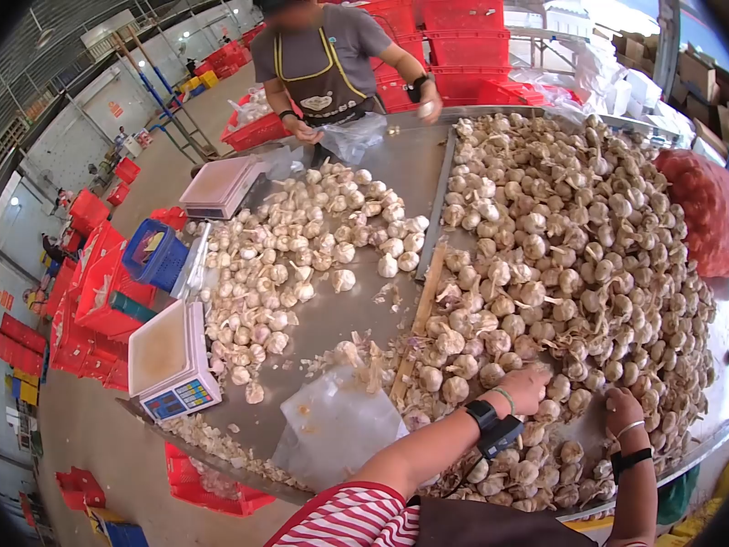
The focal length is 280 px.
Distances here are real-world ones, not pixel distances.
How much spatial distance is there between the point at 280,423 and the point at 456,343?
0.439 m

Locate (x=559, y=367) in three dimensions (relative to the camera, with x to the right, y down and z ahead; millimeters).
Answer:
(410, 195, 455)

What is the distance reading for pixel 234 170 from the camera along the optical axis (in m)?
0.960

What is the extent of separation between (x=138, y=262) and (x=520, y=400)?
1.300 m

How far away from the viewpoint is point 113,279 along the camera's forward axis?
3.276ft

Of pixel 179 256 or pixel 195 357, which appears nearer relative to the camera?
pixel 195 357

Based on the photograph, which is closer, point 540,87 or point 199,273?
point 199,273

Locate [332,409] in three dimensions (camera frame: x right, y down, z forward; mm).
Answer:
(-66, 285, 535)

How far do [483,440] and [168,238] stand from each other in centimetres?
103.8

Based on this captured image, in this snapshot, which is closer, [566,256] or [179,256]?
[566,256]

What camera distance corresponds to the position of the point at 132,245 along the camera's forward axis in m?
0.876

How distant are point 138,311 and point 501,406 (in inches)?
42.63

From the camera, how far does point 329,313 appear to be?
69.0 centimetres

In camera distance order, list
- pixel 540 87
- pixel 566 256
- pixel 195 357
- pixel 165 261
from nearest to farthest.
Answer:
pixel 566 256, pixel 195 357, pixel 165 261, pixel 540 87

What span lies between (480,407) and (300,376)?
41.2cm

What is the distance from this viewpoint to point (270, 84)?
2.738 ft

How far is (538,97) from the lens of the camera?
1172 millimetres

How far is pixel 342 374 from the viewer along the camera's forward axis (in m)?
0.582

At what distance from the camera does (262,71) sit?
2.343ft

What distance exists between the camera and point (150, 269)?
2.470ft

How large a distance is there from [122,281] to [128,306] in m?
0.592

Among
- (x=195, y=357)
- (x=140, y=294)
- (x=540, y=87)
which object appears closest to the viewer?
(x=195, y=357)

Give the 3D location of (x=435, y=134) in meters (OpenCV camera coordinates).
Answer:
(0.249, -0.488, 0.875)
